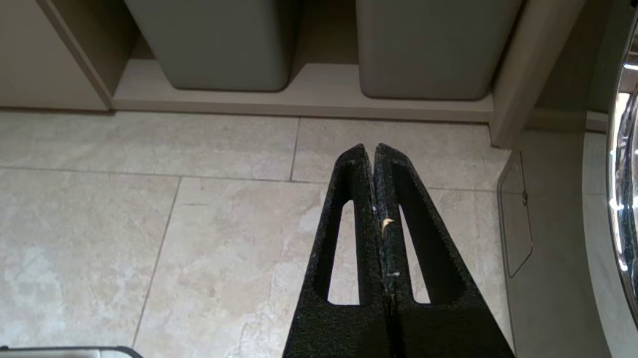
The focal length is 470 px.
Input: Does the spot at (580,140) or the spot at (218,39) sit farther from the camera?
[A] the spot at (218,39) [B] the spot at (580,140)
Output: [A] the spot at (218,39)
Input: Is the spot at (95,316) nearer to the camera than the spot at (1,176), or the other way round?
[A] the spot at (95,316) [B] the spot at (1,176)
Output: [A] the spot at (95,316)
Input: Between the spot at (218,39) and the spot at (580,140), what's the distance?
[A] 174 cm [B] 98 cm [C] 56 cm
Output: [C] 56 cm
Input: In three-dimensional space, how far apart are the spot at (95,316) and the spot at (79,69)?
[A] 41 cm [B] 20 cm [C] 84 cm
Output: [A] 41 cm
Input: Let me know the depth of the spot at (6,281).
[A] 76 cm [B] 271 cm [C] 144 cm
Output: [A] 76 cm
Input: how far away is the spot at (446,70) from the camera in this shot
[A] 40 cm [B] 77 cm [C] 150 cm
Output: [B] 77 cm
Input: Find the depth of the spot at (79,69).
[A] 167 cm [B] 81 cm
Output: [B] 81 cm
Input: Tell me how far it is between the spot at (6,281) and the spot at (1,176).
[A] 22 cm [B] 34 cm
Output: [A] 22 cm
